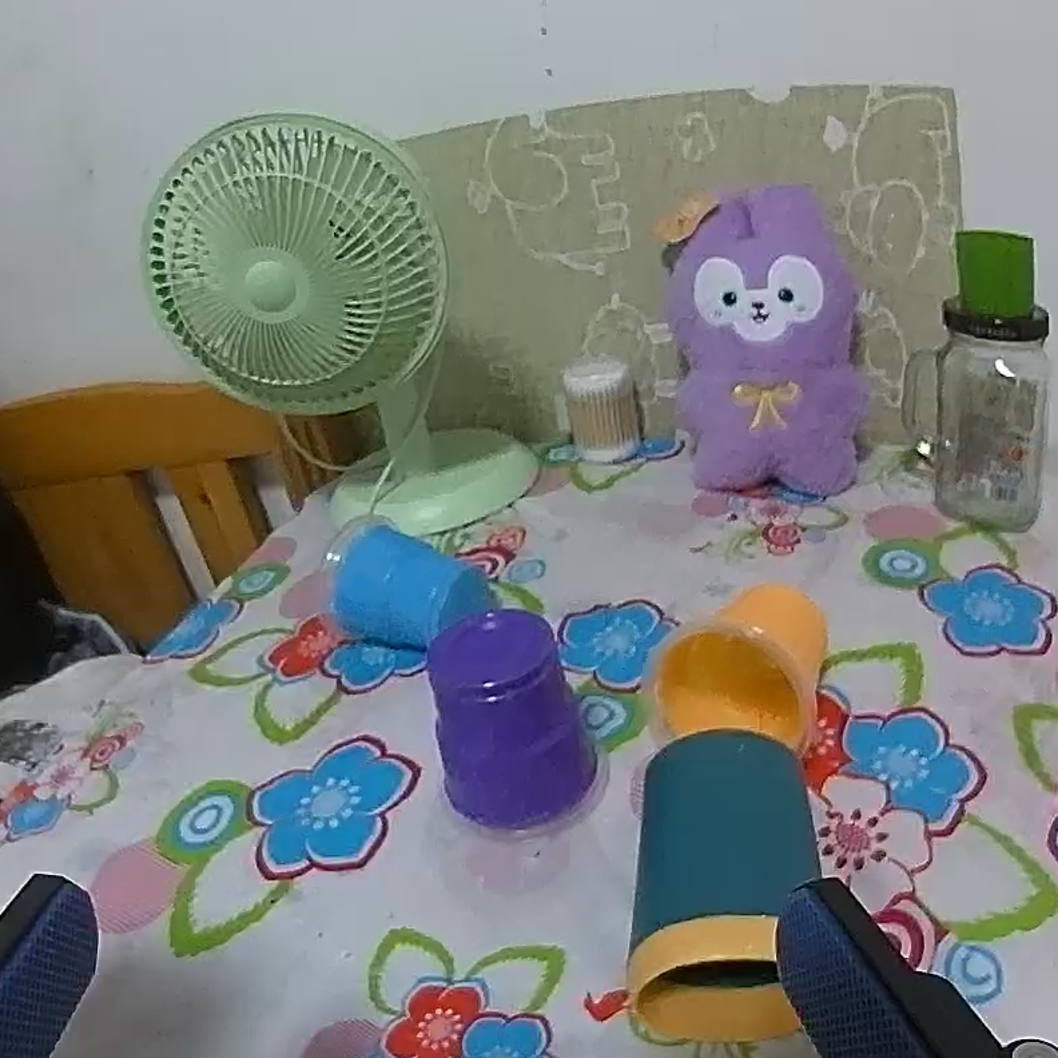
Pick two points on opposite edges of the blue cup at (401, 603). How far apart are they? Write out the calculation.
True span ≈ 6.4 cm
Edge pixels: (383, 645), (429, 544)
Apparent span = sqrt((429 - 383)^2 + (645 - 544)^2) = 111 px
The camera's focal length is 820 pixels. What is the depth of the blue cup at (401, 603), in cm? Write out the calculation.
Depth = focal length * true span / apparent span = 820 * 6.4 / 111 = 47.3 cm
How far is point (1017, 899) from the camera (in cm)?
24.7
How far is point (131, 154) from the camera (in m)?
0.68
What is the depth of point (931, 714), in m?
0.34
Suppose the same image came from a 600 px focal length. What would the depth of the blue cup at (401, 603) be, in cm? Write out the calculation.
Depth = focal length * true span / apparent span = 600 * 6.4 / 111 = 34.6 cm
